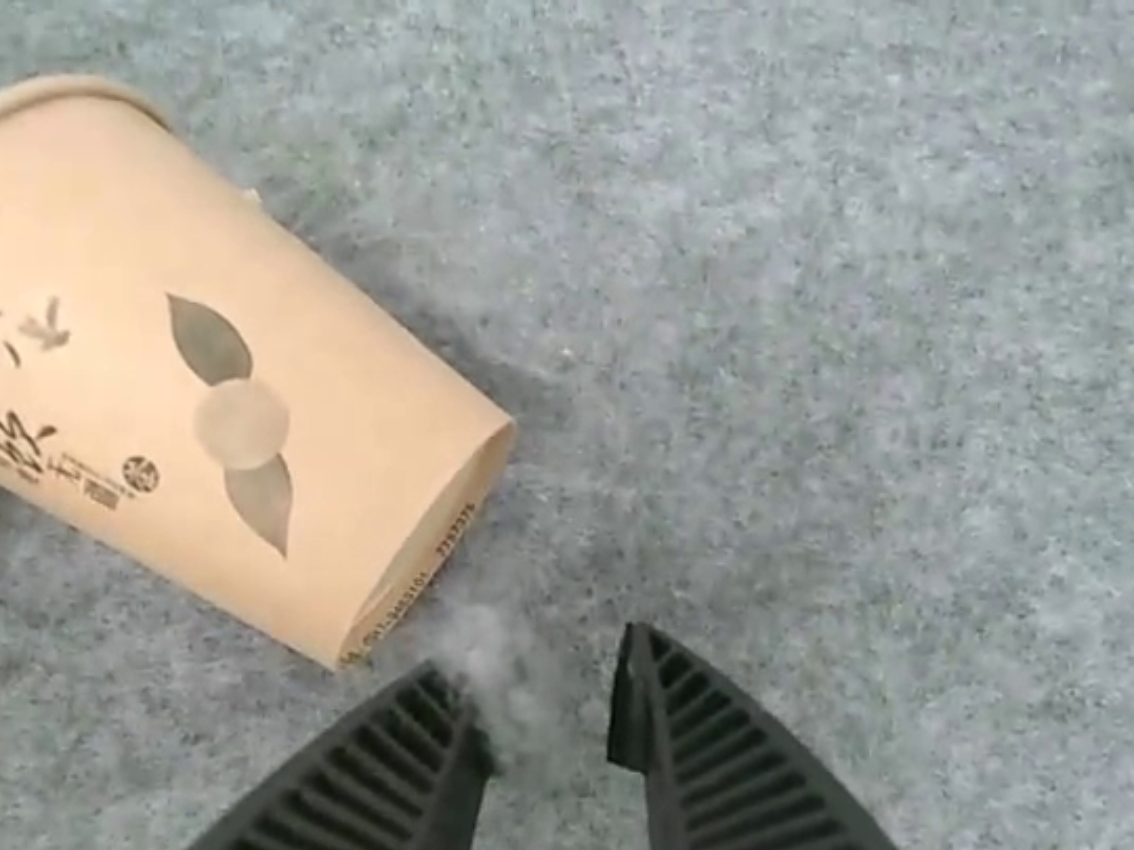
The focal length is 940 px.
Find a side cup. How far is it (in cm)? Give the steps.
Position in the image: (177, 420)
Edge pixels: (45, 511), (284, 230)
Apparent size = sqrt((284 - 45)^2 + (511 - 230)^2) = 369 px
True size ≈ 5.9 cm
Depth = focal length * true size / apparent size = 940 * 5.9 / 369 = 15.0 cm
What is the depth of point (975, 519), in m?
0.21
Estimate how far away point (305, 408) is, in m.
0.14
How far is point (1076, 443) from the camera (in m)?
0.22
